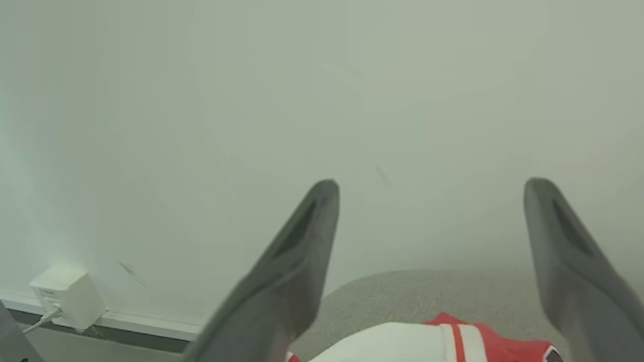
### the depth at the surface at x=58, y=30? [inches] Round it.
25 in

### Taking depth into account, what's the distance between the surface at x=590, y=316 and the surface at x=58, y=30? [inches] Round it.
27 in

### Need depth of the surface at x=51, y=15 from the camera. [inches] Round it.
24 in

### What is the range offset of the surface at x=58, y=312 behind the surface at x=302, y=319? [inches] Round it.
30 in

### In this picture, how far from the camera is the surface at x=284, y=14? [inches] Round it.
19 in

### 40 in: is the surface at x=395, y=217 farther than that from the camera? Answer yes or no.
No

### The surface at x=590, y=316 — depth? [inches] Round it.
3 in

